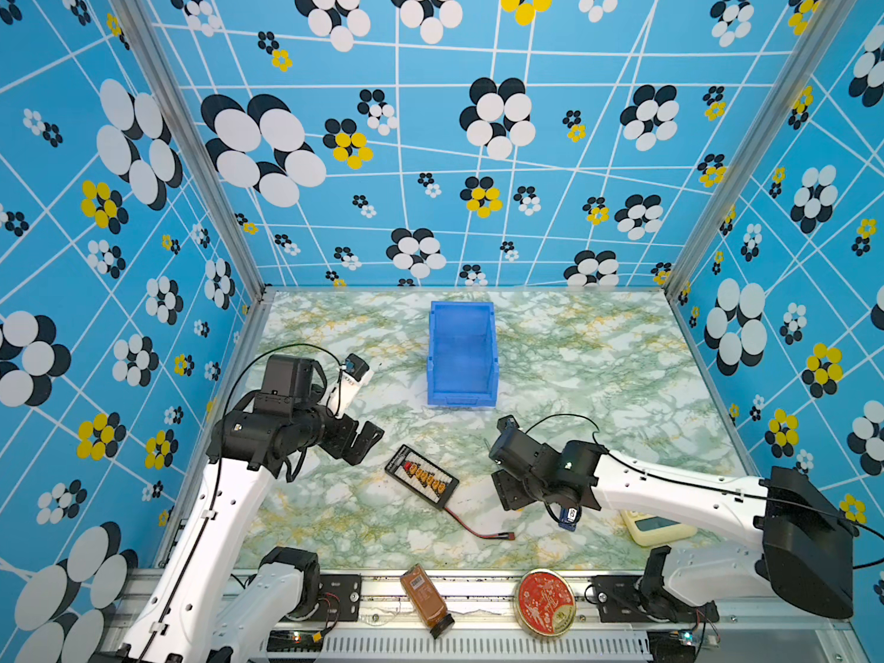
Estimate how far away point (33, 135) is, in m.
0.590
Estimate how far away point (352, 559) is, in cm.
79.6
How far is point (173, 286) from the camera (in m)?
0.907
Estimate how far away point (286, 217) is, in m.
1.089
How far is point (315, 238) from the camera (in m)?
1.142
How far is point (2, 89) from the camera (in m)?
0.542
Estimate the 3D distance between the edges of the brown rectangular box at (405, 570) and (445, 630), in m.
0.108
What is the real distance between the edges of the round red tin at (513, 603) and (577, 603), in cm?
10.6
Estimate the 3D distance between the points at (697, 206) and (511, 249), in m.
0.454
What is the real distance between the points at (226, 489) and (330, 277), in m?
0.853
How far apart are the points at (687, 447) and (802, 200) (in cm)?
53.1
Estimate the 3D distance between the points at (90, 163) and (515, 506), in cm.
87.6
